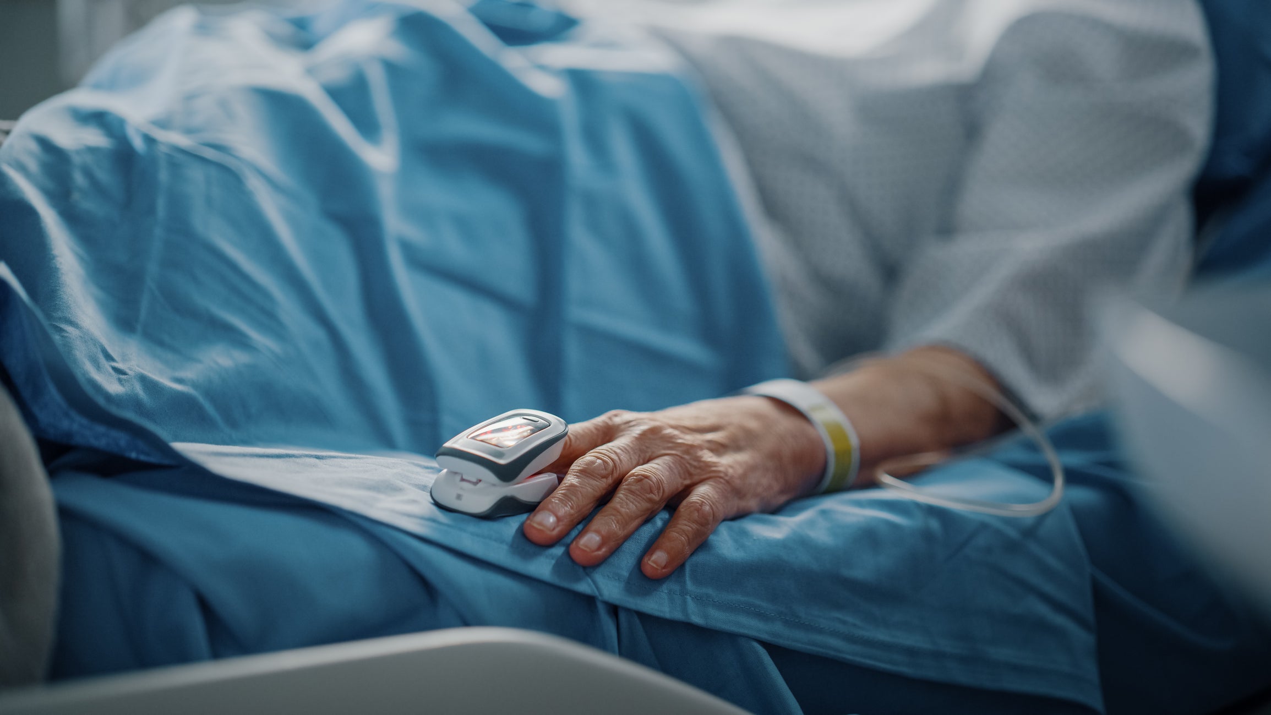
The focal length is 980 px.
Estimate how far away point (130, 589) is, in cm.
32.6
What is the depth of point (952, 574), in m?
0.435
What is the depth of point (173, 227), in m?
0.426
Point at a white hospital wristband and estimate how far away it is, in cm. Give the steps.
Pixel: (824, 426)
Opposite edges: (782, 378), (856, 479)
Size in pixels = √((856 − 782)² + (479 − 378)²) = 125 px
Real size ≈ 6.2 cm
Distance from the camera = focal length × real size / size in pixels = 980 × 6.2 / 125 = 48.6 cm
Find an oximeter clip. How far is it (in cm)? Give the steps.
Pixel: (500, 465)
Opposite edges: (434, 501), (568, 427)
Size in pixels = √((568 − 434)² + (501 − 427)²) = 153 px
Real size ≈ 5.6 cm
Distance from the camera = focal length × real size / size in pixels = 980 × 5.6 / 153 = 35.9 cm
